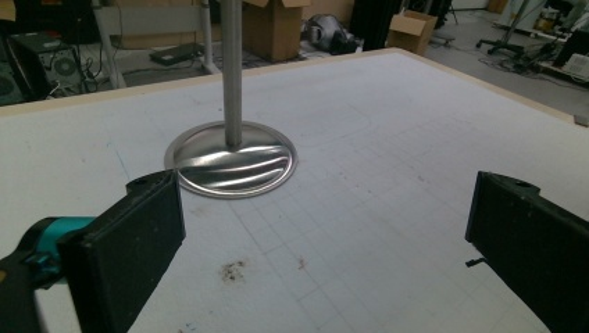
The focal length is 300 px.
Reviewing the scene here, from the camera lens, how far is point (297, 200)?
1.005 ft

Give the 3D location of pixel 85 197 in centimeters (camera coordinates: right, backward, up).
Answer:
(-19.7, -28.2, -3.0)

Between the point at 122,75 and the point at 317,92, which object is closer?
the point at 317,92

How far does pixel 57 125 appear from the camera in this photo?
36.8cm

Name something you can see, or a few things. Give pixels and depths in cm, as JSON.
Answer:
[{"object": "small brown stain", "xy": [235, 269], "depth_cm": 23.9}]

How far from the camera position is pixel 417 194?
331 mm

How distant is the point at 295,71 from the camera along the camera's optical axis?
1.917ft

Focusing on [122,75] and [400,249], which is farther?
[122,75]

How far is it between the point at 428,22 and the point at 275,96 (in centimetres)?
258.6

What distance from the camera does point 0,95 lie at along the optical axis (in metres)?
1.19

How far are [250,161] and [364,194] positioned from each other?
130 millimetres

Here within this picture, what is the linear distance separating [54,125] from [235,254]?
299 mm

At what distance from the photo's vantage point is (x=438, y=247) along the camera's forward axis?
27.6cm

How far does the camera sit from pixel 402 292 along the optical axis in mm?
238

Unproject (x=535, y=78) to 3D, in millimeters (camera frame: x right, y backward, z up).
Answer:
(2242, -2785, 822)

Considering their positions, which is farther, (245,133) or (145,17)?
(145,17)

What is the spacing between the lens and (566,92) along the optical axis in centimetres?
256.1

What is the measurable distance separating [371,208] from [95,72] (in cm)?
209.4
